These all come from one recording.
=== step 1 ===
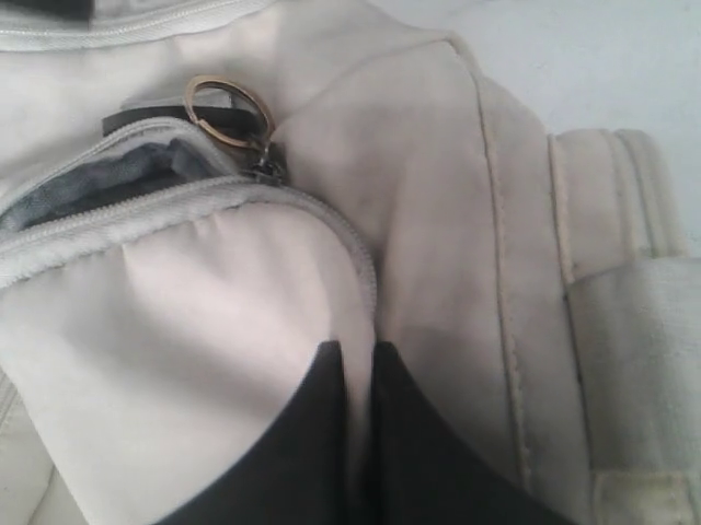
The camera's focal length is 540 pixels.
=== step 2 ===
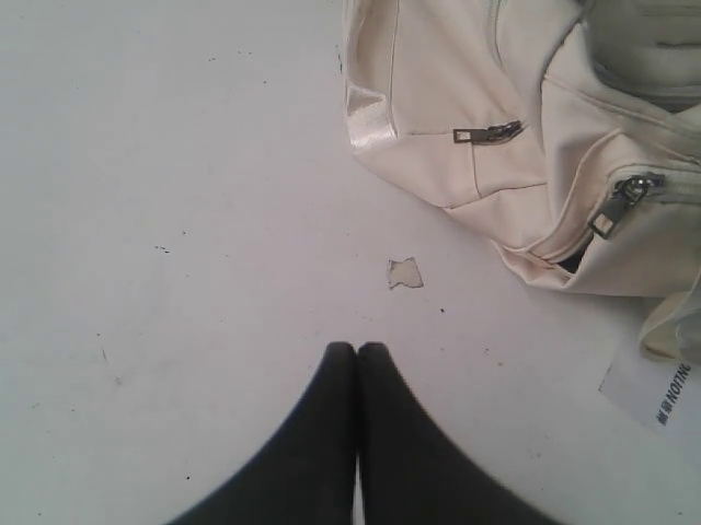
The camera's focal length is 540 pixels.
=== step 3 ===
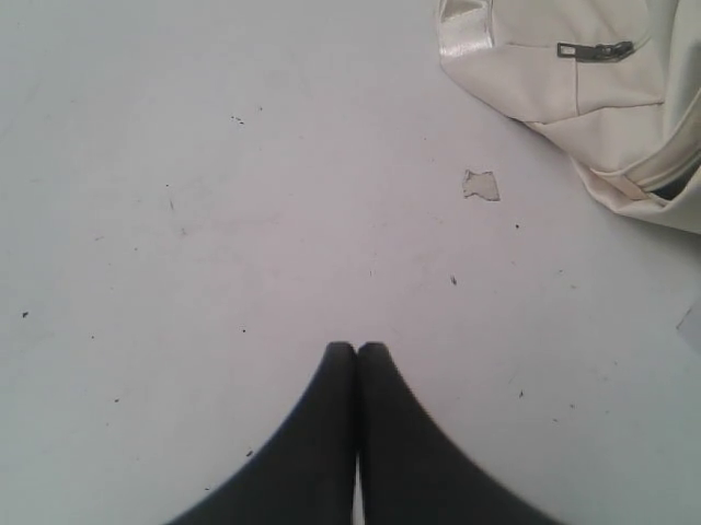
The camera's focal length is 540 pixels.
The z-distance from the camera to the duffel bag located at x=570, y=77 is 31 centimeters.
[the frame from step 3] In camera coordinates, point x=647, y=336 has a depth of 26 centimeters.
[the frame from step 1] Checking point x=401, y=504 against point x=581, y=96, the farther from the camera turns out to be point x=581, y=96.
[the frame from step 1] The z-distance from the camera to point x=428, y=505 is 6 centimeters.
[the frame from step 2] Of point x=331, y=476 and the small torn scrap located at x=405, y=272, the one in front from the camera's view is point x=331, y=476.
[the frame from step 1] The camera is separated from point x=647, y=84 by 29 centimeters.
